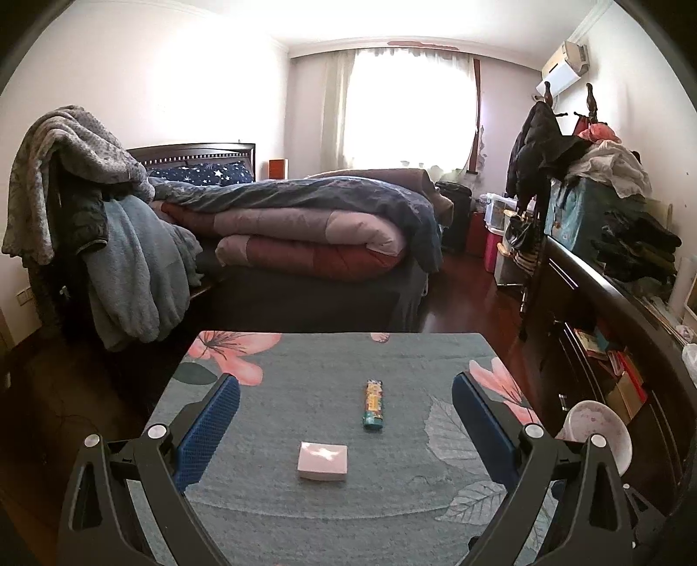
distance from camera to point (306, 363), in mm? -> 396 mm.
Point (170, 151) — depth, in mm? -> 1631 mm.
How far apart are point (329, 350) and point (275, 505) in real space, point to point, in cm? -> 26.2 cm.
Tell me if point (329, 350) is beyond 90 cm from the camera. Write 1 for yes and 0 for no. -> 0
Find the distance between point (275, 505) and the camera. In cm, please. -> 19.7 cm.
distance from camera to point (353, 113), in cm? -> 266.1 cm.
